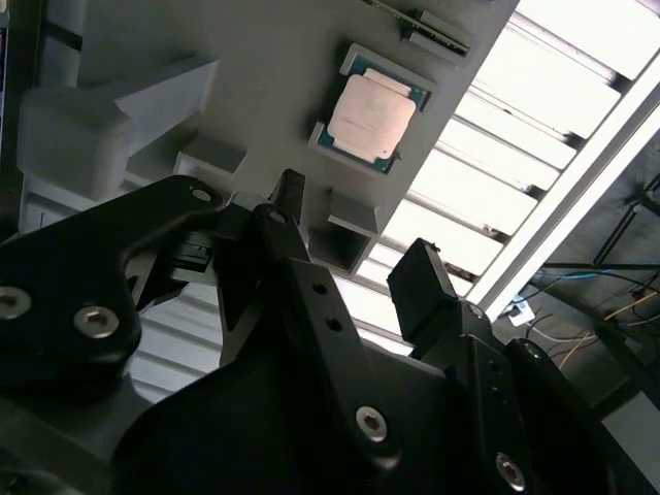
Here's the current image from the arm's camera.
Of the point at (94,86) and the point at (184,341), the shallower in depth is the point at (94,86).
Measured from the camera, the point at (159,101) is 174 mm away.
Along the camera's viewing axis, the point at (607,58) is 240 mm out.
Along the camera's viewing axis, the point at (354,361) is 72 mm out.
